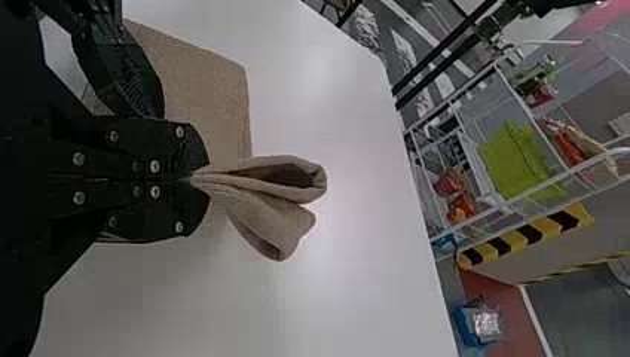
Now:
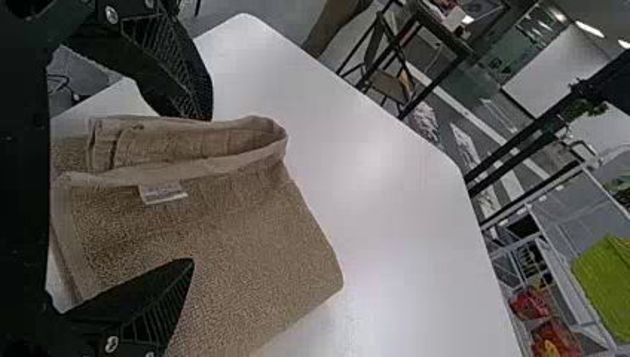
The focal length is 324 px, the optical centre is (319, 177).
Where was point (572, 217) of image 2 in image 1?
[486, 111]
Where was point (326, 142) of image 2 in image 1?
[267, 42]
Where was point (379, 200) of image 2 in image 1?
[314, 89]
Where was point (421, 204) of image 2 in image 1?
[349, 93]
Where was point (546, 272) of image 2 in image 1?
[466, 161]
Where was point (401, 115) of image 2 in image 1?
[340, 21]
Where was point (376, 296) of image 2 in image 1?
[313, 152]
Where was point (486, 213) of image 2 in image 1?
[422, 116]
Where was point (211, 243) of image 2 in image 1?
[193, 112]
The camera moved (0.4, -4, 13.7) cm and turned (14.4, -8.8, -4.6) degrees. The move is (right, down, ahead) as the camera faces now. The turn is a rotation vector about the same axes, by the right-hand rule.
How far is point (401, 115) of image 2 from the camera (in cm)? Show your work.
In image 1: (340, 21)
Lens distortion: small
With the camera's turn undone = (340, 21) rotated by (-14.4, 8.8, 4.6) degrees = (396, 114)
Parallax in x = 396 - 401 = -5 px, too small to triangulate
Depth ≈ 191.4 cm
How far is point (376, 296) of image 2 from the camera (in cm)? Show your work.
In image 1: (313, 152)
Lens distortion: small
With the camera's turn undone = (313, 152) rotated by (-14.4, 8.8, 4.6) degrees = (362, 236)
Parallax in y = 236 - 296 = -60 px
Pixels from centre = 236 - 177 = 59 px
Depth = (focal length · move down - pixels from centre · move ahead) / parallax = (324 · (-4) - 59 · 13.7) / (-60) = (-1296 - 808.3) / (-60) = -2104.3 / (-60) = 35.1 cm
